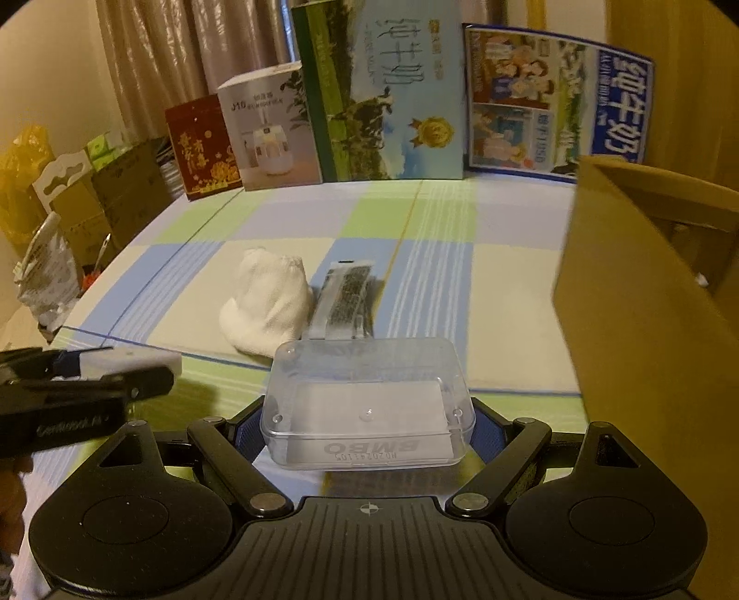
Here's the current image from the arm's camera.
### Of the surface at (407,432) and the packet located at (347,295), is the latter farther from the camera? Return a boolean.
true

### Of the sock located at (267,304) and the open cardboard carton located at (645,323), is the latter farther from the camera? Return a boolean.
false

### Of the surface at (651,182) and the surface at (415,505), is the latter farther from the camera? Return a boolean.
false

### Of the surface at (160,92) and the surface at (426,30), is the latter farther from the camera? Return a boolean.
false

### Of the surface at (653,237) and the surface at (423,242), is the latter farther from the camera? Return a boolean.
true

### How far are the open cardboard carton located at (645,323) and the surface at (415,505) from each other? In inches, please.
approx. 5.4 inches

